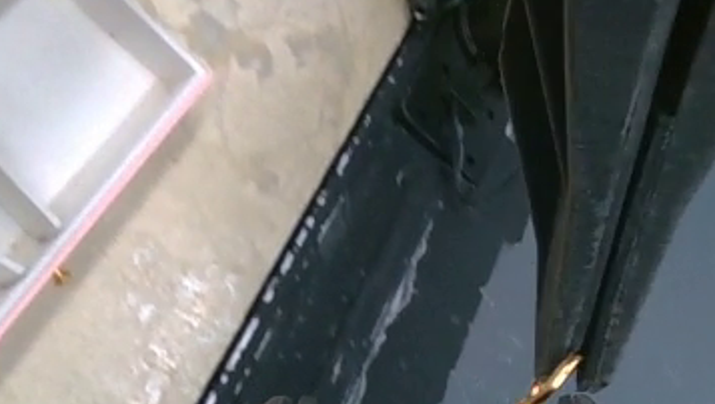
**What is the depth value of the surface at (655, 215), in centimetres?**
Roughly 14.1 centimetres from the viewpoint.

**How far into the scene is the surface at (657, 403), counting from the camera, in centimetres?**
55.5 centimetres, roughly.

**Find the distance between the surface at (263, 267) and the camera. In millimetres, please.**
416 millimetres, roughly.

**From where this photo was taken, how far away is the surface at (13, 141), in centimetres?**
Roughly 35.8 centimetres.

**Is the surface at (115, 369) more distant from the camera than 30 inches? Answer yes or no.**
No.

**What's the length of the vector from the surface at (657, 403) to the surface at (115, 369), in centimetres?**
Looks like 36.4 centimetres.

